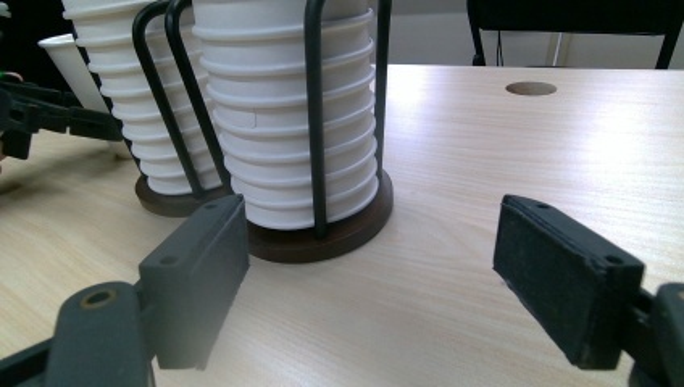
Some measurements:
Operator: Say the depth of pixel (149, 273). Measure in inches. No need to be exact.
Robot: 3 in
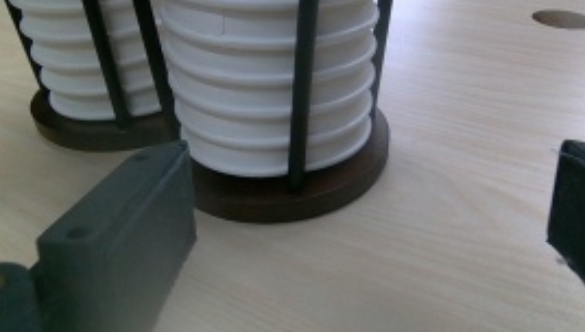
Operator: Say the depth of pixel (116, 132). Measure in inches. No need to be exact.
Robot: 9 in
